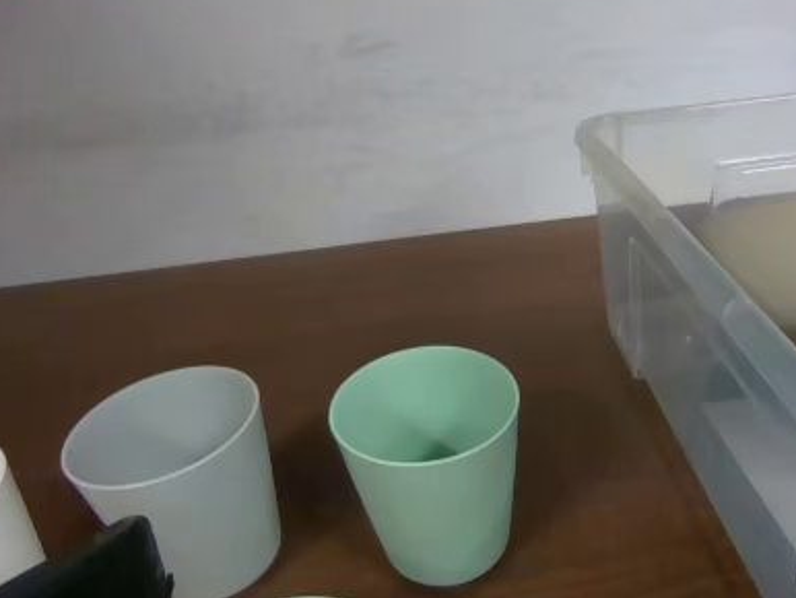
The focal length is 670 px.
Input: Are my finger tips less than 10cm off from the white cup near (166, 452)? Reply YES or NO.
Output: NO
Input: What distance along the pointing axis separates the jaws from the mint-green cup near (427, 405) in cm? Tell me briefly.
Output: The mint-green cup near (427, 405): 19.3cm.
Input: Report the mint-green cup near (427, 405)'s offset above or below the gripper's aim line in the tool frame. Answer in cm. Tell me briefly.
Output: It's 10.5cm down.
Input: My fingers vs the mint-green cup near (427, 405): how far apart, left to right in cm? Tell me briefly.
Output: 3.0cm left.
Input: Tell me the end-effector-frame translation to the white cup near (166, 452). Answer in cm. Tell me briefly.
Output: The gripper should go 15.2cm left, 12.3cm down and 17.9cm forward.
